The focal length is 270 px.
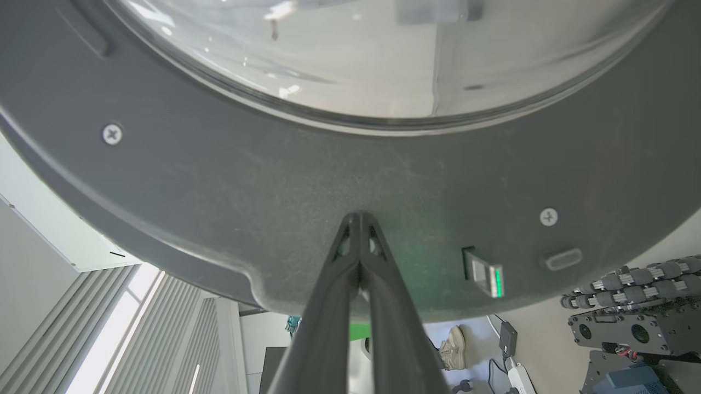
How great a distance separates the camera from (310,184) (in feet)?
0.43

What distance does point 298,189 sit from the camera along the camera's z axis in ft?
0.43
